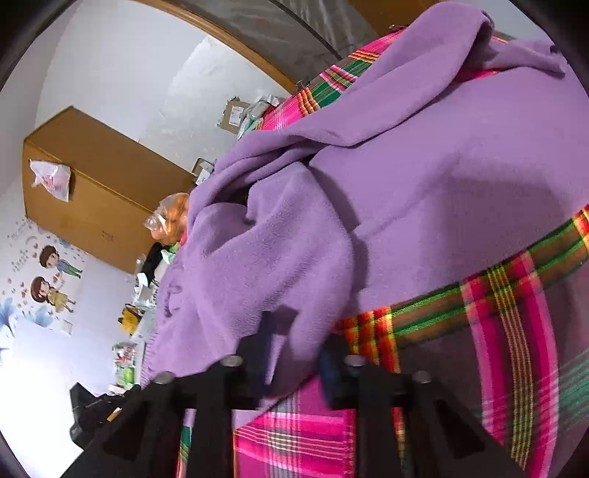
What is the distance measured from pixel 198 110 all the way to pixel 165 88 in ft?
1.005

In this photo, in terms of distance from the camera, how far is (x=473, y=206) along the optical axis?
8.4 cm

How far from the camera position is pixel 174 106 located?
3.588ft

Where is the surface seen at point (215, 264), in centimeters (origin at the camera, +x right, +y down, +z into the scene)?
(-4.6, 0.4, 13.2)

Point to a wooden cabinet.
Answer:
(92, 191)

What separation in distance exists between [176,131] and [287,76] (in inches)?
33.11

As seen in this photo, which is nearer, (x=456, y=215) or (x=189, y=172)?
(x=456, y=215)

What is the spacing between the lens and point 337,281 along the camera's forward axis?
108mm

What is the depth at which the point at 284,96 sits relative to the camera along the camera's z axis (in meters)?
1.153

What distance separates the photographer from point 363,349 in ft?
0.340

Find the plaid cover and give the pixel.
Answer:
(515, 331)

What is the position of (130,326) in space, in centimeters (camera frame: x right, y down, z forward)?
(-112.3, 46.8, 122.4)

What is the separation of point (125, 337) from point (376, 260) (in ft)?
6.198

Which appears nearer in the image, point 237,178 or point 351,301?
point 351,301

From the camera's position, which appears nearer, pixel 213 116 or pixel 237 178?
pixel 237 178

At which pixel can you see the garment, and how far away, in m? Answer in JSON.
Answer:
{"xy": [423, 183], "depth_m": 0.106}

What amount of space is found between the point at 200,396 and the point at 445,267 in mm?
112

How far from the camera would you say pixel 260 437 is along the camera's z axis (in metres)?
0.120

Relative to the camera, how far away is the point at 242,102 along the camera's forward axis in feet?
3.662

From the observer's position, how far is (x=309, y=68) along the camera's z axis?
118.9 centimetres
